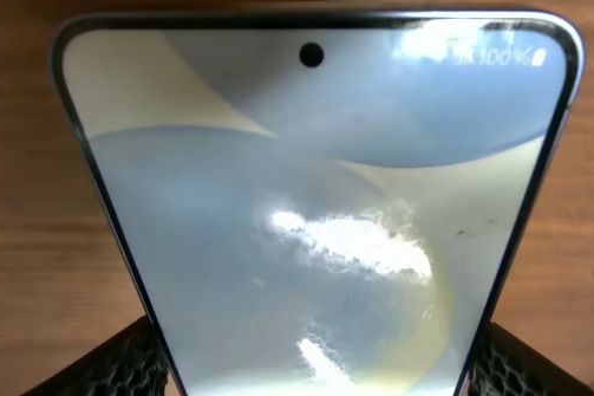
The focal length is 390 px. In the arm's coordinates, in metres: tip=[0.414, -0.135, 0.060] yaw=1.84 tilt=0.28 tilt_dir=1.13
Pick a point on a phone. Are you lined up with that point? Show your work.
Phone: pixel (319, 144)
Where the gripper would land: (323, 338)
Gap right in the image ≈ -0.001 m
Gap up in the image ≈ 0.055 m
Image right, in the arm's axes = (cos(yaw), sin(yaw)) = (cos(1.84), sin(1.84)) = (-0.266, 0.964)
Image up, in the arm's axes = (-sin(yaw), cos(yaw)) = (-0.964, -0.266)
Move = gap right × image right + gap up × image up = -0.001 × (-0.266, 0.964) + 0.055 × (-0.964, -0.266) = (-0.053, -0.016) m
New position = tip + move = (0.414, -0.135) + (-0.053, -0.016) = (0.361, -0.151) m
Distance to move = √((-0.053)² + (-0.016)²) = 0.055 m
Lined up (within 0.02 m)? 0.055 ≥ 0.02, so no
